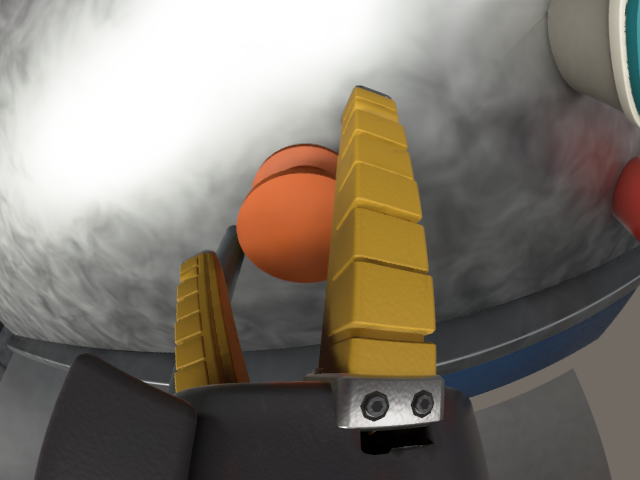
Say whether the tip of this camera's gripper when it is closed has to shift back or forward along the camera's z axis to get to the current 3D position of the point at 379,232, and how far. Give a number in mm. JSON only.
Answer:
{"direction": "back", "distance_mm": 90}

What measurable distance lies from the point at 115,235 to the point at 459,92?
0.969 feet

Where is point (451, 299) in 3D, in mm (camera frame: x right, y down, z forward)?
(139, 63, 252)

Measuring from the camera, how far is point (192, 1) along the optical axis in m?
0.095

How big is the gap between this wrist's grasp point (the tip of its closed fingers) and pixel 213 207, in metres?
0.088

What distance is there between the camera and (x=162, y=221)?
7.37 inches

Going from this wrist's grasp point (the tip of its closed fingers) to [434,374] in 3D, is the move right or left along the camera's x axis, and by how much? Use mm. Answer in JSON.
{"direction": "right", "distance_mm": 22}

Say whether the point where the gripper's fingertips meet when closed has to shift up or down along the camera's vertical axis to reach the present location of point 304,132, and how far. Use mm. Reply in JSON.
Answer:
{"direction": "up", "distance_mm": 62}

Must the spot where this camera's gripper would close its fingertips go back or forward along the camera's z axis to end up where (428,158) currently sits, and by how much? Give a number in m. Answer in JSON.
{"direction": "forward", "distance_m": 0.020}

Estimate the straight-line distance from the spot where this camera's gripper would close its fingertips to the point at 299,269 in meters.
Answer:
0.022

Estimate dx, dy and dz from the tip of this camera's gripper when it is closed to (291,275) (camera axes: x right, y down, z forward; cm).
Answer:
(-1.4, 2.3, 0.8)

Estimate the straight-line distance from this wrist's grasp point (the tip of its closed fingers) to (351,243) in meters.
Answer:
0.091

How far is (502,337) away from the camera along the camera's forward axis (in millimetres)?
230

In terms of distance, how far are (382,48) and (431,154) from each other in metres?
0.075

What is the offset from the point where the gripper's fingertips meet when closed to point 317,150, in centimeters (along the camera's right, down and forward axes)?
(0.1, -4.8, 0.3)

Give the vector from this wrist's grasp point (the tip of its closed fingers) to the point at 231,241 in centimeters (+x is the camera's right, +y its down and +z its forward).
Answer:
(-5.9, 0.3, 3.5)

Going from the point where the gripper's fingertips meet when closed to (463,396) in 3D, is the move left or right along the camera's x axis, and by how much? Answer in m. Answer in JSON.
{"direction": "right", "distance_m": 0.033}

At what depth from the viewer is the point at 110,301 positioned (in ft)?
0.838

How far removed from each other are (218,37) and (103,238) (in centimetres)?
20.6

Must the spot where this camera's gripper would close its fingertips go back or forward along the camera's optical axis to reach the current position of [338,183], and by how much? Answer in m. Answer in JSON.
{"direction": "back", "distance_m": 0.065}
